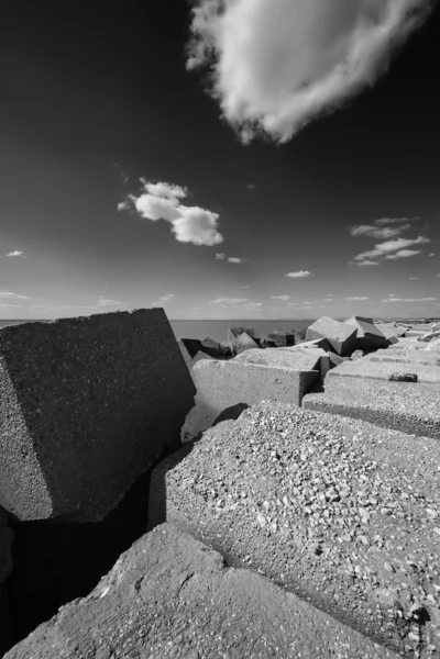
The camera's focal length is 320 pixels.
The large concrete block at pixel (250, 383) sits 364.2 centimeters from the camera.
